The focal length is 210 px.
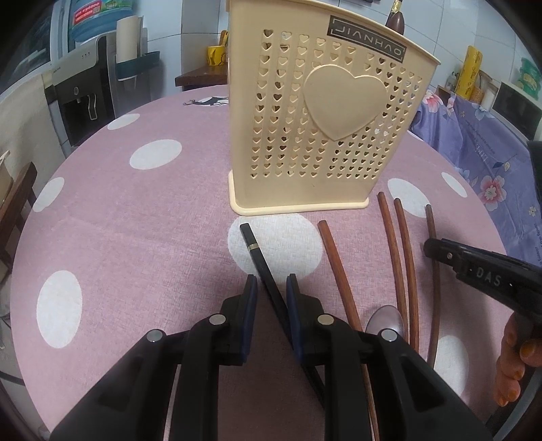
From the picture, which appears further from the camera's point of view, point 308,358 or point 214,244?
point 214,244

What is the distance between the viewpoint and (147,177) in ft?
0.61

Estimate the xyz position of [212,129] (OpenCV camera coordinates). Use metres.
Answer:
(-0.082, -0.138, 0.260)

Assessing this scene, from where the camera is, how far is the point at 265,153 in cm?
12.7

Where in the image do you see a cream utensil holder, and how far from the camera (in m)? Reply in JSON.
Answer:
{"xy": [322, 135], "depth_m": 0.120}

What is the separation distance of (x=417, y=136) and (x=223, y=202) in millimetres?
502

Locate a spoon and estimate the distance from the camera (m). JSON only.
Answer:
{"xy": [386, 321], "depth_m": 0.110}

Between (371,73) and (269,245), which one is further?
(269,245)

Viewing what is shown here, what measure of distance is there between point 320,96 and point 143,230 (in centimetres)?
15.9

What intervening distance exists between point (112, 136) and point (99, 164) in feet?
0.29

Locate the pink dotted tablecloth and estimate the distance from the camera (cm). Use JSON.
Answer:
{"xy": [135, 221], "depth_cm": 15.0}

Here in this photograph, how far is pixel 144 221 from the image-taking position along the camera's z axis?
15.1 cm

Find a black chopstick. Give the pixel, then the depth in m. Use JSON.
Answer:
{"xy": [252, 244], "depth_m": 0.147}

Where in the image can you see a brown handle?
(394,20)

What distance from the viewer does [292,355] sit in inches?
4.09

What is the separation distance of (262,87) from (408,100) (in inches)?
3.92

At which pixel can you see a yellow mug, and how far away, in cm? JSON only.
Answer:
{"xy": [214, 56], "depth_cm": 68.8}

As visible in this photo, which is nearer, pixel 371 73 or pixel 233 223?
pixel 371 73

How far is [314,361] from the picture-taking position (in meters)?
0.07

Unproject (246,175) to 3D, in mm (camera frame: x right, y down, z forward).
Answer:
(-17, -35, 138)

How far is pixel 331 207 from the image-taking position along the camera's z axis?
0.582ft

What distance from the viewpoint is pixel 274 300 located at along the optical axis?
4.85 inches

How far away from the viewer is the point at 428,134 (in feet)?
1.76
